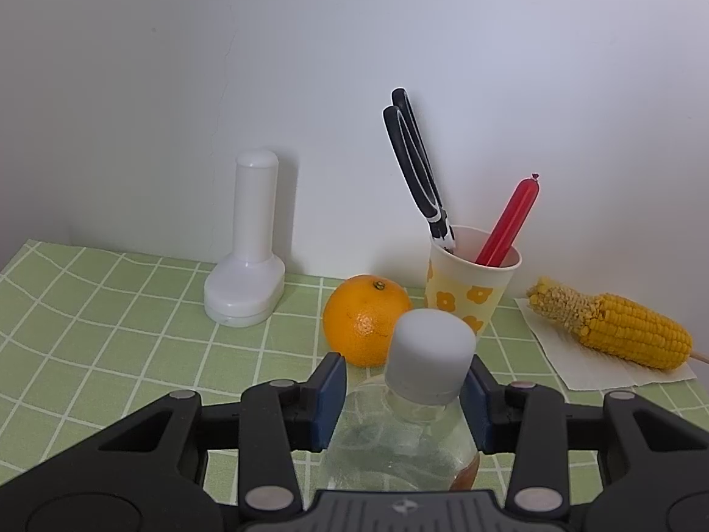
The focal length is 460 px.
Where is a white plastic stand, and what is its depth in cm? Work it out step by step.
Pixel: (243, 290)
Edge pixels: (233, 326), (277, 157)
Span in the image = √((277 − 233)² + (326 − 157)²) = 175 px
Real span ≈ 13.1 cm
Distance from the camera = focal length × real span / span in the image = 460 × 13.1 / 175 = 34.4 cm
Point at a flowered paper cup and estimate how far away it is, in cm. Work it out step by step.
Pixel: (459, 287)
Edge pixels: (430, 256), (502, 295)
Span in the image = √((502 − 430)² + (295 − 256)²) = 82 px
Real span ≈ 6.0 cm
Distance from the camera = focal length × real span / span in the image = 460 × 6.0 / 82 = 33.7 cm
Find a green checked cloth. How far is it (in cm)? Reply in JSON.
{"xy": [77, 337], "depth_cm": 25.8}
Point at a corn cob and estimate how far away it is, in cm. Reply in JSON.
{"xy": [605, 323], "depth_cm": 35.8}
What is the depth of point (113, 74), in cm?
32.4
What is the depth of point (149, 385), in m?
0.245
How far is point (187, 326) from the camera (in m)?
0.307
